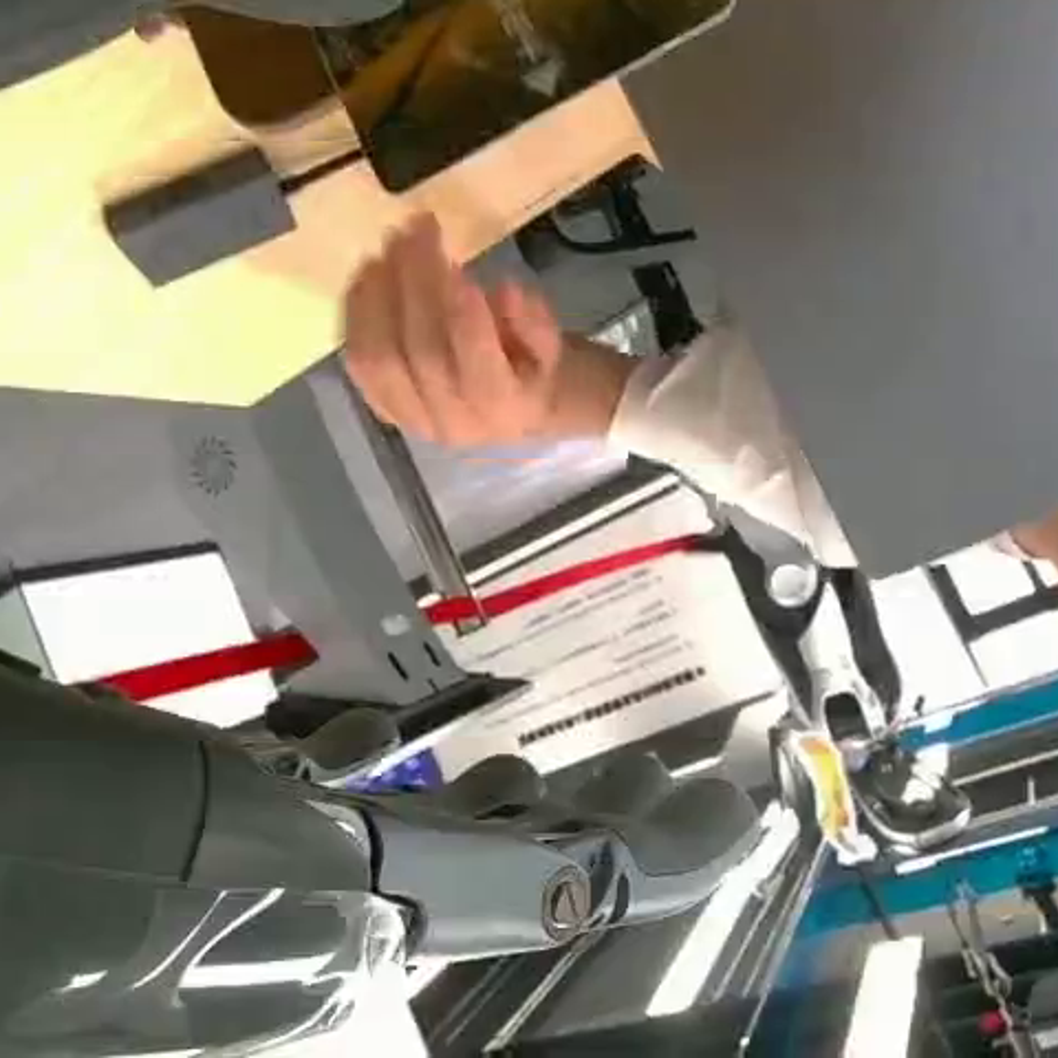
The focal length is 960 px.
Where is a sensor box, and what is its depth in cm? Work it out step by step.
Pixel: (197, 214)
Edges: (123, 250), (277, 186)
Span in the image = sqrt((277 - 123)^2 + (250 - 186)^2) = 167 px
Real span: about 6.8 cm
Distance from the camera = focal length * real span / span in the image = 960 * 6.8 / 167 = 39.1 cm
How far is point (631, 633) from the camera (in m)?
5.741
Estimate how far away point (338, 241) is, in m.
0.482
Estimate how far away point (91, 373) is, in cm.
49.9
